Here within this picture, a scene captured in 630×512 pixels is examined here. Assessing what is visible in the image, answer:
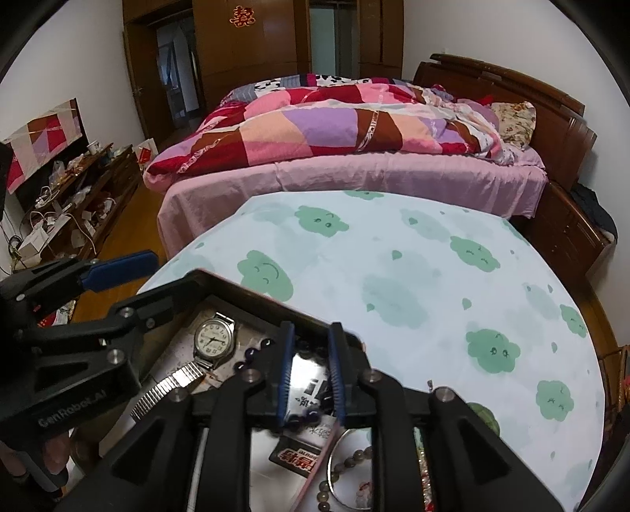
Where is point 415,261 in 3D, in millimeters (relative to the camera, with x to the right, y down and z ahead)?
(113, -7, 237)

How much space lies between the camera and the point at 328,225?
27.3 centimetres

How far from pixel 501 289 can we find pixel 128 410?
0.380m

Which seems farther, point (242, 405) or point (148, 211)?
point (148, 211)

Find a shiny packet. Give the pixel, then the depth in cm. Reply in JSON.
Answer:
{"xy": [311, 384], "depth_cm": 16.4}

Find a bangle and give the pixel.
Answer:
[347,464]

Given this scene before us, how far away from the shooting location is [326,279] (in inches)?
8.99

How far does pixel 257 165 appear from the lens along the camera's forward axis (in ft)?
2.316

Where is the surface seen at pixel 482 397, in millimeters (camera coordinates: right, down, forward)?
(146, 108, 140)

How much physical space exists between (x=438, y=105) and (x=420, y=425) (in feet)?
5.231

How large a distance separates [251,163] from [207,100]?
8.693 ft

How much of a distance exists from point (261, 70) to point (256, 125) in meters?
2.444

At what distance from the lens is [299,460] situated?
0.407ft

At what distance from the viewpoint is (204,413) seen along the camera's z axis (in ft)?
0.202

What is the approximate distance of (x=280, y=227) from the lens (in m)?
0.274

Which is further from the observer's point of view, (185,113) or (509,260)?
(185,113)

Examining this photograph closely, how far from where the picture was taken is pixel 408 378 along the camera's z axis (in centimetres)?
16.5

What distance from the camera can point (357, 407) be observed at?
68mm

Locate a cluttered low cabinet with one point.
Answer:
(75,189)

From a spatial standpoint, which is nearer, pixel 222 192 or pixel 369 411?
pixel 369 411
